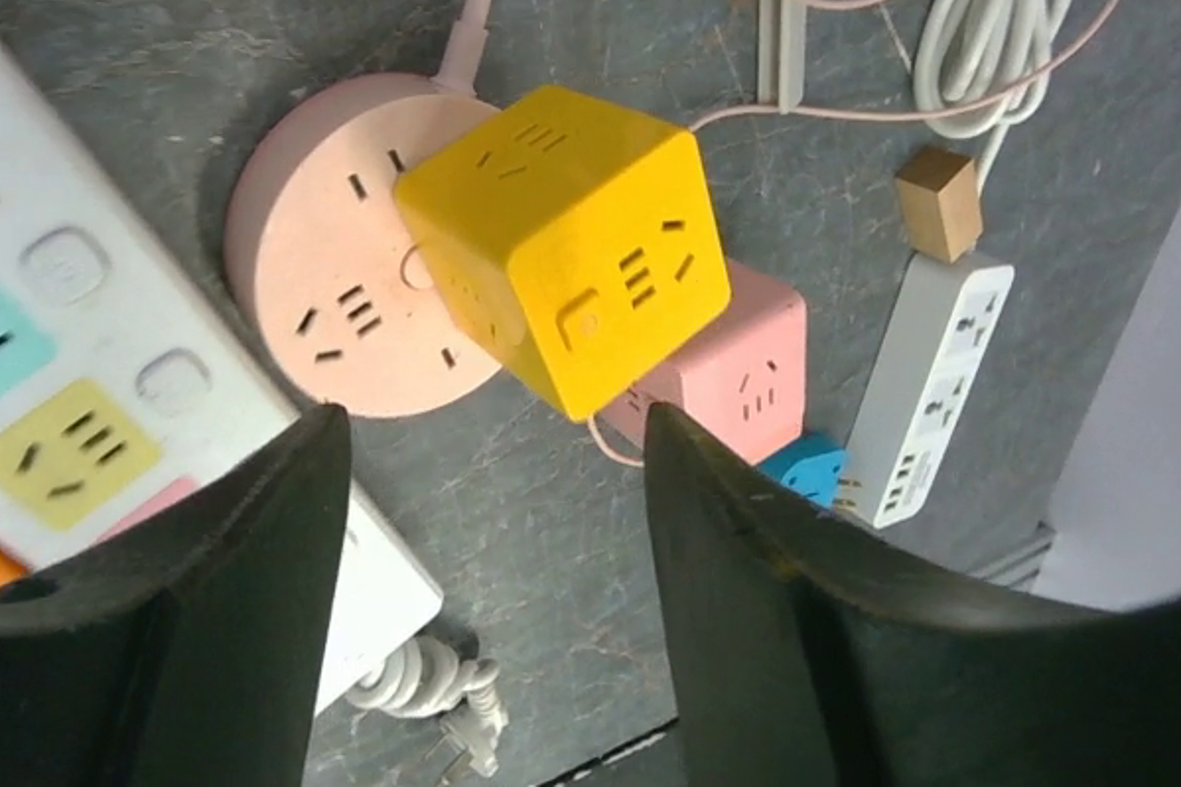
[request] For the beige cube at (941, 174), the stationary target, which direction must the yellow cube at (556, 206) be moved horizontally in the image?
Options: left | right
[reply] right
[request] what sideways direction should the white power strip at (953, 294) move in to be centred in the image horizontally?
Options: right | left
[reply] left
[request] In the wrist camera image, which vertical direction is the white power strip at (953, 294) from the beige cube at (941, 174)? Reply with down or up.
Options: up | down
[reply] down
[request] With respect to the pink socket at (332, 283), where is the beige cube at (941, 174) in depth from the camera: closer or farther?
Options: farther | closer
[reply] farther
